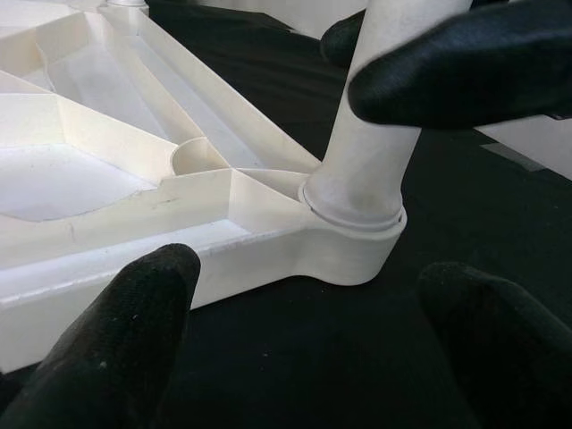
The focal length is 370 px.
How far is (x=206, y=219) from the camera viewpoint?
198mm

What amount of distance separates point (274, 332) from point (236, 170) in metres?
0.08

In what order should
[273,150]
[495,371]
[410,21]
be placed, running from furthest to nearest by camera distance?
[273,150] > [410,21] > [495,371]

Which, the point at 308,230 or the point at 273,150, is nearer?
the point at 308,230

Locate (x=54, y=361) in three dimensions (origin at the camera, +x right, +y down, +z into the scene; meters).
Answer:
(-0.036, 0.023, 0.057)

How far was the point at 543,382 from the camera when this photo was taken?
0.200ft

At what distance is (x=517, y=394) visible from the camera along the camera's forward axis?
65mm

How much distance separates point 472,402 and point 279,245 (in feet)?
0.37

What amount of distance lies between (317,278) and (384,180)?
0.217 ft

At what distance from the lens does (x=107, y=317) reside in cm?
6.3

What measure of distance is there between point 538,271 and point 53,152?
334 millimetres

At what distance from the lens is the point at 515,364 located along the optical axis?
0.216 feet

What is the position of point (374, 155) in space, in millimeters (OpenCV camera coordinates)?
(37, -25, 159)

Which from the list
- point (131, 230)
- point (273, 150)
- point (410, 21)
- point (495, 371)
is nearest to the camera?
point (495, 371)

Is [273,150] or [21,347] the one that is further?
[273,150]

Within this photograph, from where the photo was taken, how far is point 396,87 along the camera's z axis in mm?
74

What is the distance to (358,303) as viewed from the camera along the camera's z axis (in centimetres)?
19.5

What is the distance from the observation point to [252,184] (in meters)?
0.19

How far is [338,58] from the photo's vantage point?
149mm

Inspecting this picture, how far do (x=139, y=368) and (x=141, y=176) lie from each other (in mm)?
185

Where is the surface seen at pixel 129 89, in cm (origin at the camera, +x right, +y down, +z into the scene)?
(-14.6, -11.3, 33.2)

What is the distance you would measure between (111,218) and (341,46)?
0.407ft

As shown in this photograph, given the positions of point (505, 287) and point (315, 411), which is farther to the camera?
point (315, 411)
